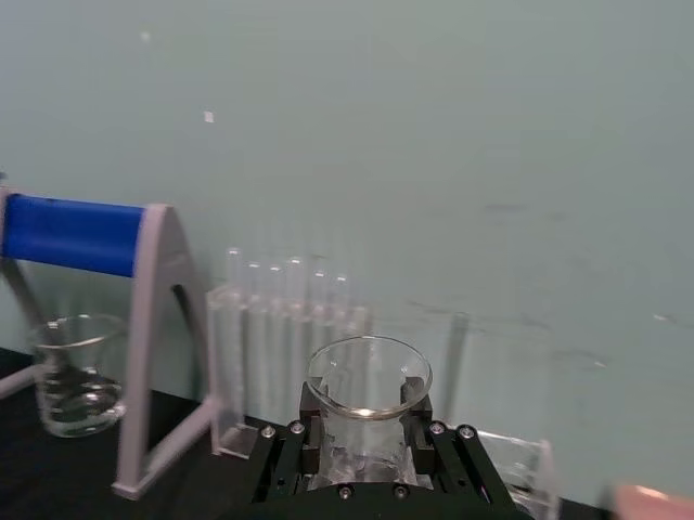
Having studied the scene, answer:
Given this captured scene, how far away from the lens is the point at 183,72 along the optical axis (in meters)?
0.457

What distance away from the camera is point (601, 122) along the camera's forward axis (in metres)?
0.341

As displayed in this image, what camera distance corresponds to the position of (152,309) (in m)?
0.397

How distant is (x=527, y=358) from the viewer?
0.405 meters

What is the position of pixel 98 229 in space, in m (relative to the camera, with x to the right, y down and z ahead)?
(-0.246, -0.031, 0.424)

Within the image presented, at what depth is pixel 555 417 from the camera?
409mm

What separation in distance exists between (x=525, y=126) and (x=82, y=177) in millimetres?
519

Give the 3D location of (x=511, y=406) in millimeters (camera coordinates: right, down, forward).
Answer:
(165, 146, 421)

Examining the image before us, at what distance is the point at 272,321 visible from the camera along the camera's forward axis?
0.480 metres

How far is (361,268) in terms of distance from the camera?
44.1cm

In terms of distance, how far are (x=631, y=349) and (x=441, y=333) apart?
16.5 cm

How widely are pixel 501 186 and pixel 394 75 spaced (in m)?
0.140

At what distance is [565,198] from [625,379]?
173 millimetres

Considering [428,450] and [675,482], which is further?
[675,482]

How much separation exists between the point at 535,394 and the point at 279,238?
303 millimetres

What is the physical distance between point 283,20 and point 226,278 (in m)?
0.284

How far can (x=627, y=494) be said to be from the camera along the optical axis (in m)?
0.369

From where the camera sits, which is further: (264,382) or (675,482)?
(264,382)

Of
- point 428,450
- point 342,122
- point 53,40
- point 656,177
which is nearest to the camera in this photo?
point 428,450

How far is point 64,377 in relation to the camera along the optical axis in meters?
0.463

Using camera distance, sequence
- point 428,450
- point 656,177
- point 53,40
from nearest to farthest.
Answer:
point 428,450, point 656,177, point 53,40

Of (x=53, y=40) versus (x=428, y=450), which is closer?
(x=428, y=450)

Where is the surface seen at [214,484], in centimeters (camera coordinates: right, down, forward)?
(-13.0, 22.4, 42.2)
